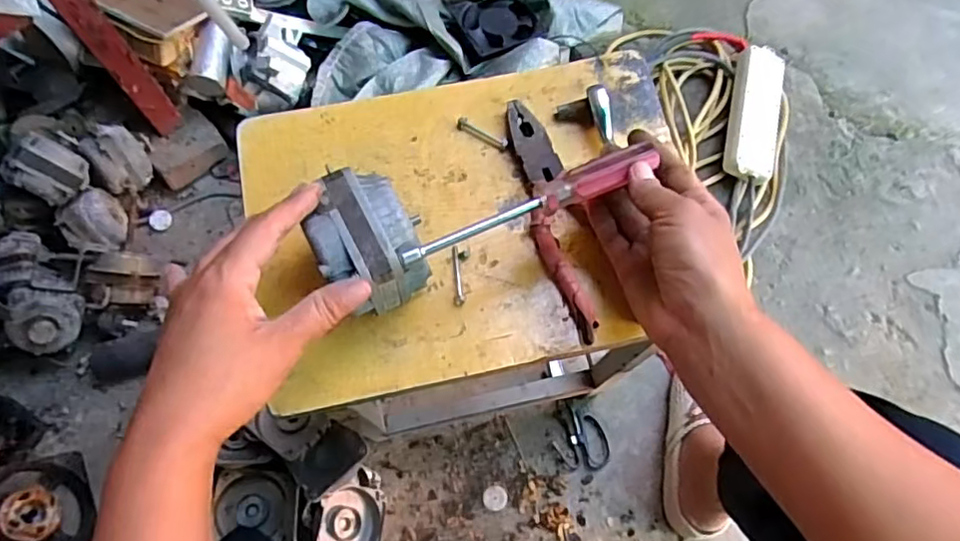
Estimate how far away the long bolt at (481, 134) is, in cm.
48.3
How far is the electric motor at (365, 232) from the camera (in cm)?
39.5
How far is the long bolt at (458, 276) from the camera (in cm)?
44.8
